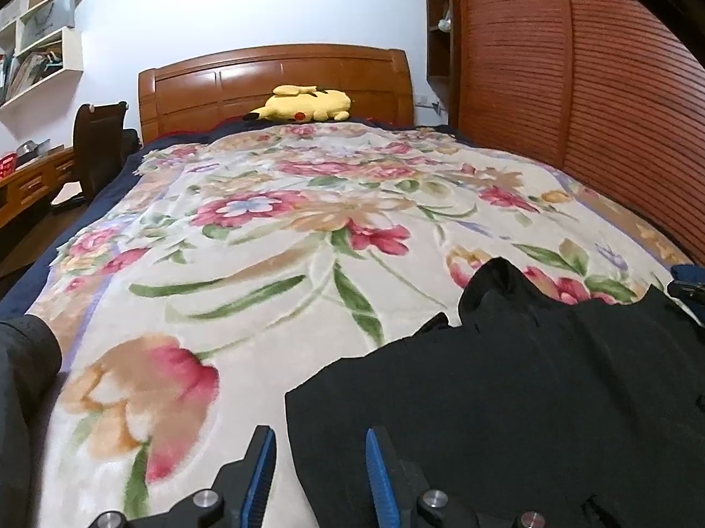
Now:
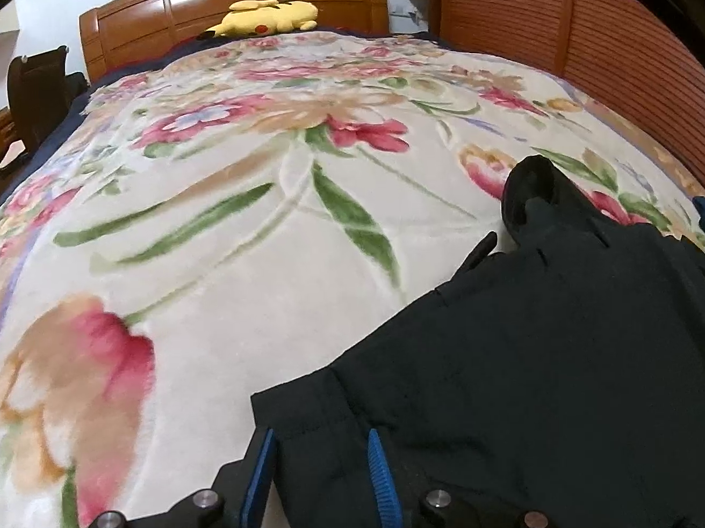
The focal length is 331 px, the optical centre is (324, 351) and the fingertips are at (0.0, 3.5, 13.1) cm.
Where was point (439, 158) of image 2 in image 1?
[430, 259]
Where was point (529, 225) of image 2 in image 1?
[478, 310]
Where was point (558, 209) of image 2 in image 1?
[511, 297]
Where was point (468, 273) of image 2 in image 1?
[423, 334]
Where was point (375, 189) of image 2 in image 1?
[377, 285]
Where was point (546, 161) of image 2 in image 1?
[505, 260]
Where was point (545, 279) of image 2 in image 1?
[482, 341]
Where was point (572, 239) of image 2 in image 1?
[507, 319]
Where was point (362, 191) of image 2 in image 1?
[367, 286]
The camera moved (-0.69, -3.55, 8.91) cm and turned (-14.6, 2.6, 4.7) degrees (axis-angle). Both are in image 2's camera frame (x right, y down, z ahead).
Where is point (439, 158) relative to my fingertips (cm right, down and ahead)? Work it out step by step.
Same point in image 1: (430, 259)
Lens distortion: too large to triangulate
Depth ≈ 25.4 cm
Right of the camera ≈ 10.7 cm
Down from the camera ≈ -17.9 cm
From the fingertips = (right, down, depth) - fingertips = (10.7, -17.9, 25.4) - (0.0, 3.5, 13.1) = (10.7, -21.4, 12.3) cm
Between the fingers? no
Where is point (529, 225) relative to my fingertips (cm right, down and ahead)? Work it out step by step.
Same point in image 1: (478, 310)
Lens distortion: too large to triangulate
Depth ≈ 16.8 cm
Right of the camera ≈ 12.9 cm
Down from the camera ≈ -8.0 cm
From the fingertips = (right, down, depth) - fingertips = (12.9, -8.0, 16.8) - (0.0, 3.5, 13.1) = (12.9, -11.5, 3.7) cm
Between the fingers? no
